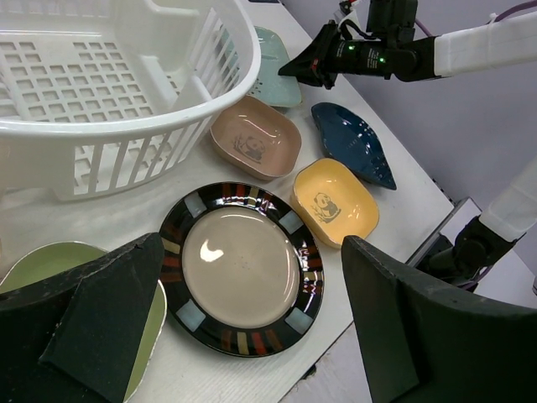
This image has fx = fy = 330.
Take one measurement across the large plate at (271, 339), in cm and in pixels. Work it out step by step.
Real size ≈ 21.7 cm
Opposite edges: (240, 184), (243, 356)
Apparent size = √((243 - 240)² + (356 - 184)²) = 172 px
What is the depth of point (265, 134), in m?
0.564
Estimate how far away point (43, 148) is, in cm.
25.8
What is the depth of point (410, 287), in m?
0.085
